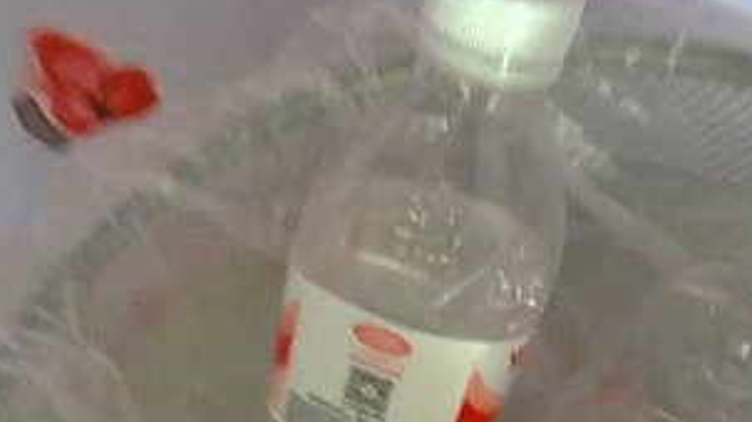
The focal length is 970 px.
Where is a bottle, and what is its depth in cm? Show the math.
Pixel: (425, 251)
Opposite edges: (294, 244), (527, 341)
Span in the image = sqrt((527 - 294)^2 + (341 - 244)^2) = 252 px
Physical span: about 5.9 cm
Distance = focal length * physical span / span in the image = 970 * 5.9 / 252 = 22.7 cm
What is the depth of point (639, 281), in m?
0.253
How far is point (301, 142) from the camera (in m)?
0.241
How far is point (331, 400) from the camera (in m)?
0.238
